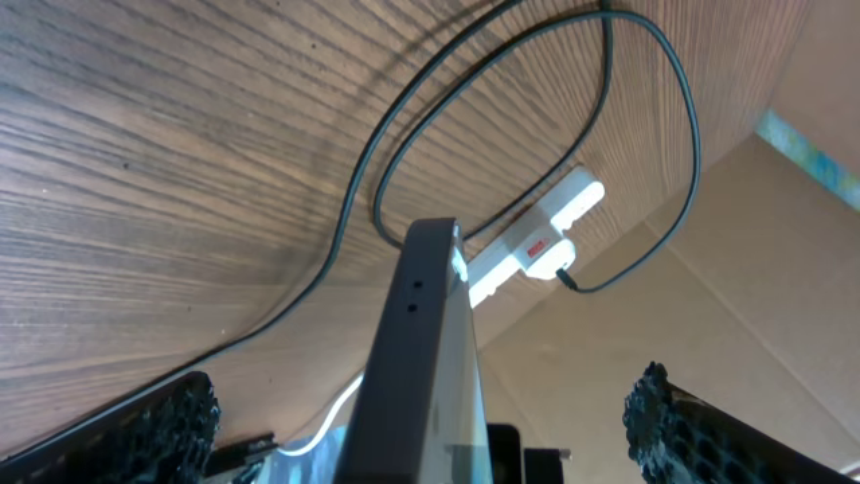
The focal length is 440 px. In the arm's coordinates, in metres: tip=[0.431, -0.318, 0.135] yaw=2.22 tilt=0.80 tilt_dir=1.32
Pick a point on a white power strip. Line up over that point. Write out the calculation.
White power strip: pixel (538, 242)
Spot straight below the gripper: (215, 45)
Error right in the image ~ 0.183 m
Error up in the image ~ -0.252 m
Image right, in the arm's axes = (cos(yaw), sin(yaw)) = (cos(2.22), sin(2.22)) = (-0.605, 0.797)
Image up, in the arm's axes = (-sin(yaw), cos(yaw)) = (-0.797, -0.605)
Move = error right * image right + error up * image up = 0.183 * (-0.605, 0.797) + (-0.252) * (-0.797, -0.605) = (0.090, 0.298) m
Goal = tip + move = (0.431, -0.318) + (0.090, 0.298) = (0.521, -0.020) m
Distance to move = sqrt(0.090**2 + 0.298**2) = 0.311 m
Already lined up (within 0.02 m)? 0.311 >= 0.02, so no
